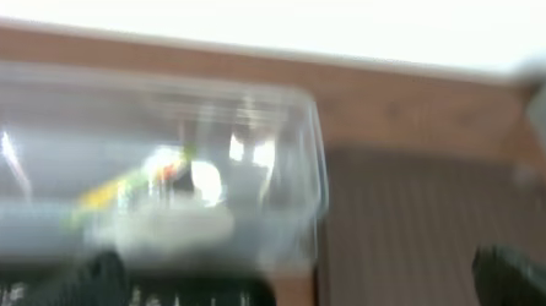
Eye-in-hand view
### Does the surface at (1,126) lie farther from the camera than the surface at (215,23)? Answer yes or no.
no

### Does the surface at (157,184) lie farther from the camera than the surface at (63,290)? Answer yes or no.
yes

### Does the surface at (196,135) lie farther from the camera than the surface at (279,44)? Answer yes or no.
no

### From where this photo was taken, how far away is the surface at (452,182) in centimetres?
47.2cm

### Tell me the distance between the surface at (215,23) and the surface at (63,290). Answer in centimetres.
50.8cm

